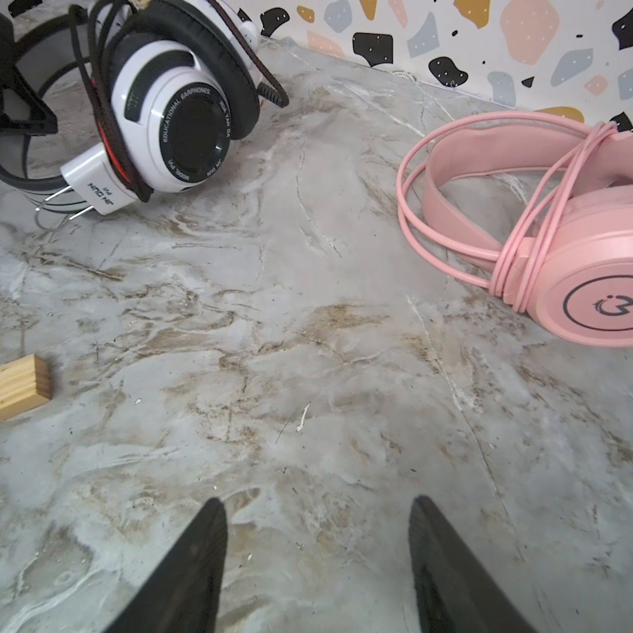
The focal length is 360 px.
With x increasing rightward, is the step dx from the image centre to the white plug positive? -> no
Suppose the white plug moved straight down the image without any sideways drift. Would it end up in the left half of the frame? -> yes
